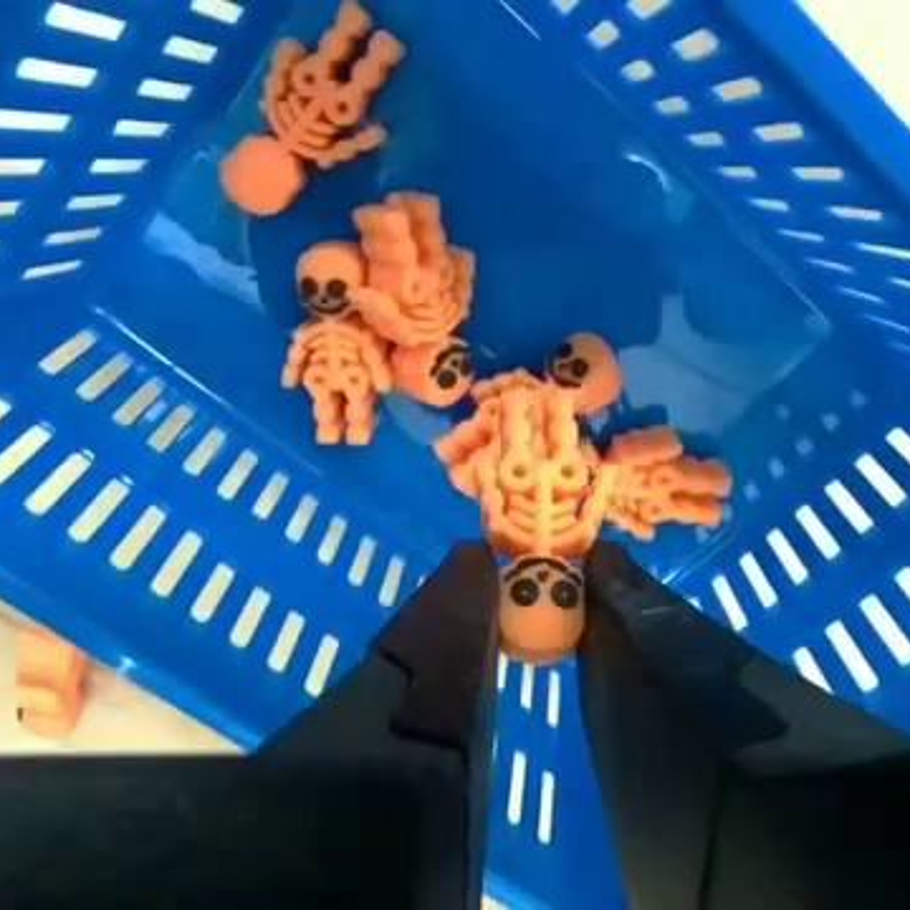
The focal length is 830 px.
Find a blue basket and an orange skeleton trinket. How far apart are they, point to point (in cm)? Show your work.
Blue basket: at (11, 370), depth ≈ 13.1 cm
Orange skeleton trinket: at (314, 102), depth ≈ 12.7 cm
Difference in the image plane ≈ 6.4 cm
Depth difference = 13.1 − 12.7 = 0.4 cm
Total distance = √(difference in the image plane² + depth difference²) = √(6.4² + 0.4²) = 6.4 cm
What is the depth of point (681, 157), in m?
0.13
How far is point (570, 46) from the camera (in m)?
0.13
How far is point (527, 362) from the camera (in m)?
0.15
